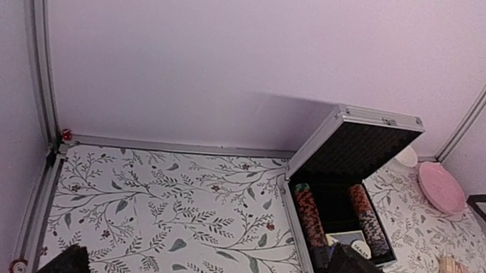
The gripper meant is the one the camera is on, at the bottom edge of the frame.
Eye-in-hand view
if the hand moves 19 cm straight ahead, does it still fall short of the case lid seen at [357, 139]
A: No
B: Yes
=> B
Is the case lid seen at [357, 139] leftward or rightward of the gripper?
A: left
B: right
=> B
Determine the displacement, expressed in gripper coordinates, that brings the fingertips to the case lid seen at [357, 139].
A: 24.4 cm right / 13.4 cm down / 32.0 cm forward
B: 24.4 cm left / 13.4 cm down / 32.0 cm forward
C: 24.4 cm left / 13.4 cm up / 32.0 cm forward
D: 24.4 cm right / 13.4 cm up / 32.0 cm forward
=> A
